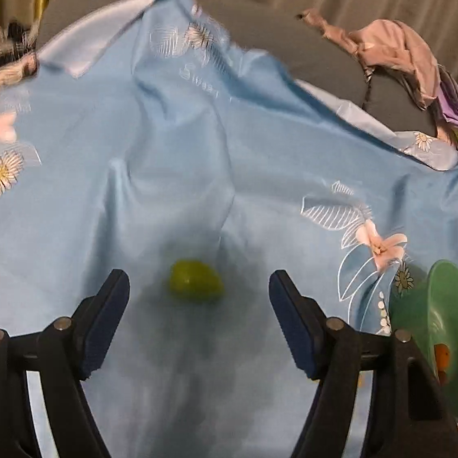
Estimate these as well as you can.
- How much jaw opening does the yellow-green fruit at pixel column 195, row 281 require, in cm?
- Maybe 4.4 cm.
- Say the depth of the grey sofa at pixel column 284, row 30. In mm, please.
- Maybe 390 mm.
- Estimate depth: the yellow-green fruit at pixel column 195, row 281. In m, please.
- I'd say 0.180 m.
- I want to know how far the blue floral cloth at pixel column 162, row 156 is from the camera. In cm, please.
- It's roughly 26.8 cm from the lens.
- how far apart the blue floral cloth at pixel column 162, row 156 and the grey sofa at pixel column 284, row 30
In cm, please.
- I get 39.2 cm.
